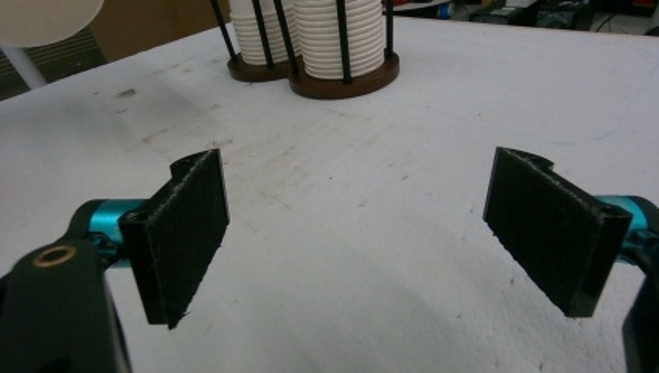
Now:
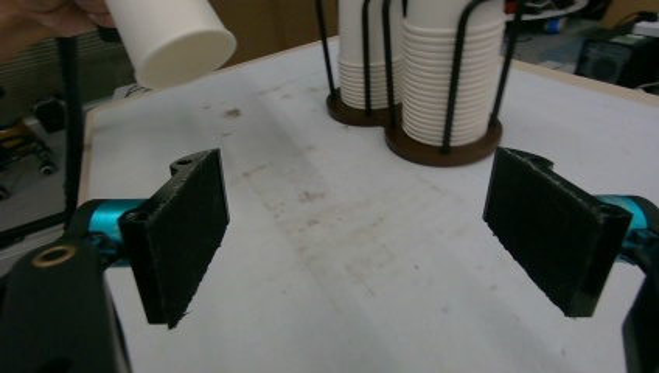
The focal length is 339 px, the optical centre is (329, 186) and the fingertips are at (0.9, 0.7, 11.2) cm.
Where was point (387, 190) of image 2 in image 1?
[296, 124]
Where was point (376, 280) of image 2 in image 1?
[292, 196]
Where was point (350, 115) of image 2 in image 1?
[252, 71]
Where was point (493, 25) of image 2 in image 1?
out of view
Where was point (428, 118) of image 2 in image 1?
[325, 56]
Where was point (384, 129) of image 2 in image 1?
[289, 78]
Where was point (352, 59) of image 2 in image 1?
[242, 12]
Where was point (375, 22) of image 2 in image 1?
out of view
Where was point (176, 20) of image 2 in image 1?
out of view
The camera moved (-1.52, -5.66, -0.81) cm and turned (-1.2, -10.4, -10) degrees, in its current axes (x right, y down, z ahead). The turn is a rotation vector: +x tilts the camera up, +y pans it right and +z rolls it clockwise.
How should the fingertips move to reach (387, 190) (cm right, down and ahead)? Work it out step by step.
In image 1: (296, 124)
Lens distortion: small
With the camera's turn undone = (296, 124) rotated by (1.2, 10.4, 10) degrees = (369, 117)
Shift in y = 117 − 190 = -73 px
Pixels from centre = 117 − 186 = -69 px
Depth = (focal length × move down − pixels from centre × move ahead) ÷ shift = (339 × (-5.66) − (-69) × (-0.81)) ÷ (-73) = (-1918.74 − 55.89) ÷ (-73) = -1974.63 ÷ (-73) = 27.0 cm
Right of the camera = (x − centre x) × depth ÷ focal length = (387 − 329) × 27.0 ÷ 339 = 4.6 cm
Down from the camera = (y − centre y) × depth ÷ focal length = (190 − 186) × 27.0 ÷ 339 = 0.3 cm
Offset = (right, down, depth) − fingertips = (4.6, 0.3, 27.0) − (0.9, 0.7, 11.2) = (3.7, -0.4, 15.8) cm
Would the fingertips close on that exact spot? no
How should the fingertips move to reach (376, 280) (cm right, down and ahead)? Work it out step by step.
In image 1: (292, 196)
Lens distortion: small
With the camera's turn undone = (292, 196) rotated by (1.2, 10.4, 10) degrees = (353, 188)
Shift in y = 188 − 280 = -92 px
Pixels from centre = 188 − 186 = 2 px
Depth = (focal length × move down − pixels from centre × move ahead) ÷ shift = (339 × (-5.66) − 2 × (-0.81)) ÷ (-92) = (-1918.74 − (-1.62)) ÷ (-92) = -1917.12 ÷ (-92) = 20.8 cm
Right of the camera = (x − centre x) × depth ÷ focal length = (376 − 329) × 20.8 ÷ 339 = 2.9 cm
Down from the camera = (y − centre y) × depth ÷ focal length = (280 − 186) × 20.8 ÷ 339 = 5.8 cm
Offset = (right, down, depth) − fingertips = (2.9, 5.8, 20.8) − (0.9, 0.7, 11.2) = (2.0, 5.1, 9.6) cm
Would the fingertips close on that exact spot? no
